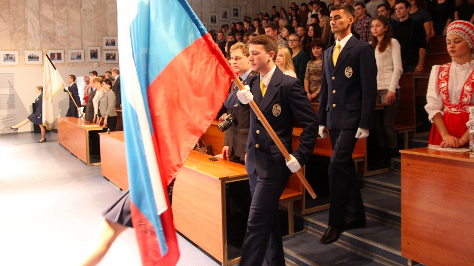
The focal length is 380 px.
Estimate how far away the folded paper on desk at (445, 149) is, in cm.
264.6
